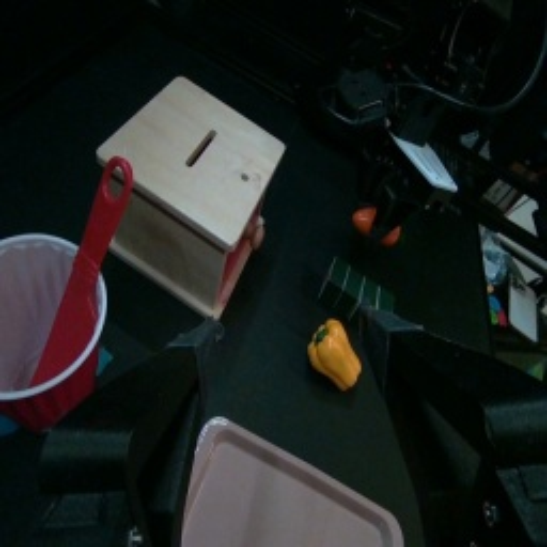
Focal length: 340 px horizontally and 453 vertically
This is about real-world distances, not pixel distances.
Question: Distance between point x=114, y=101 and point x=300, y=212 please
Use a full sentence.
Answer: A string stretched from point x=114, y=101 to point x=300, y=212 would measure 328 mm.

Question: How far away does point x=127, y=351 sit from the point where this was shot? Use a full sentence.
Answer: From where the picture was taken, point x=127, y=351 is about 360 mm away.

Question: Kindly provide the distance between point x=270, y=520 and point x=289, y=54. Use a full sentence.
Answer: In the real scene, point x=270, y=520 and point x=289, y=54 are separated by 725 mm, point to point.

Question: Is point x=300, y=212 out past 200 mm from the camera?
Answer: Yes.

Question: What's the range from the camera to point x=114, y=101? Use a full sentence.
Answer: Measured from the camera, point x=114, y=101 is 534 mm away.

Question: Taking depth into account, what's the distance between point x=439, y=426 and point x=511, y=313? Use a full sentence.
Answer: Point x=439, y=426 and point x=511, y=313 are 902 mm apart.

